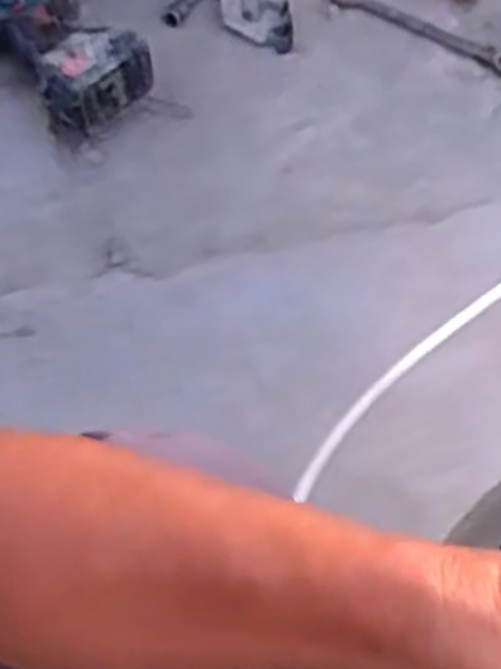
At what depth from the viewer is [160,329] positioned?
1.059m

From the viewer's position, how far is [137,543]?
0.332 metres

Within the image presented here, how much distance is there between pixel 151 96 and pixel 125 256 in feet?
0.742

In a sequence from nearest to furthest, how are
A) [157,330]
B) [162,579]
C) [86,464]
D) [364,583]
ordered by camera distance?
[364,583], [162,579], [86,464], [157,330]

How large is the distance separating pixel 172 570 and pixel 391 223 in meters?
0.881

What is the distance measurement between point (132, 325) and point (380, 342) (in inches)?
10.09

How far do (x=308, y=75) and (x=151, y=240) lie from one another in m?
0.303

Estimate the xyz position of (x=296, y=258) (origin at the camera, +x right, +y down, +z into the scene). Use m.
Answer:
(0.048, -0.080, 1.118)

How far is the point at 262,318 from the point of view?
1.052 m

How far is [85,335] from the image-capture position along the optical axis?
3.463ft

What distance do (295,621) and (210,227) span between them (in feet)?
2.817

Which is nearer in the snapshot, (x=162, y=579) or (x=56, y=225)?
(x=162, y=579)

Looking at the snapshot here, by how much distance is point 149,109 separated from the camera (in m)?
1.210

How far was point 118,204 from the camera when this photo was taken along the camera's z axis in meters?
1.152

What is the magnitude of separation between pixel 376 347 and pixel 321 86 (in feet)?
1.250

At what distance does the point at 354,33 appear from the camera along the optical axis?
1.302 metres

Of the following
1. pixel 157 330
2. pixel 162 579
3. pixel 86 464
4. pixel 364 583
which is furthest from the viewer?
pixel 157 330

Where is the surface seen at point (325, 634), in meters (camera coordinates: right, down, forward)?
(0.023, 0.093, 0.304)

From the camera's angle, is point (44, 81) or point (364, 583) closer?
point (364, 583)

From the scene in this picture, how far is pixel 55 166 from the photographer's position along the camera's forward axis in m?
1.176

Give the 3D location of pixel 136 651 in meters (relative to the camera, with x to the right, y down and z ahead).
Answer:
(-0.040, 0.113, 0.343)

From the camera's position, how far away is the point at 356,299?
105.9 cm

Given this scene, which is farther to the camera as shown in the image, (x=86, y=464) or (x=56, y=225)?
(x=56, y=225)
